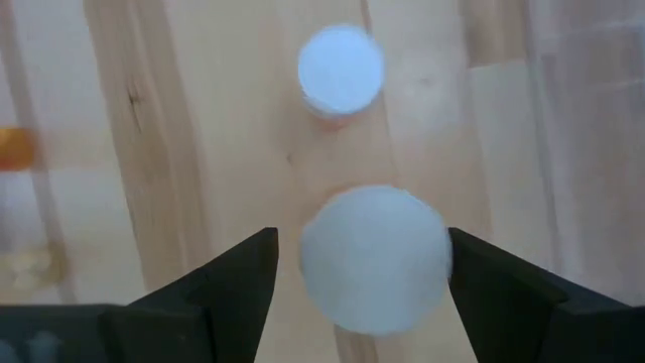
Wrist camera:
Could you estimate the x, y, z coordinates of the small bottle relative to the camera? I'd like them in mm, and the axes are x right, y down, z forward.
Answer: (5, -37, 105)
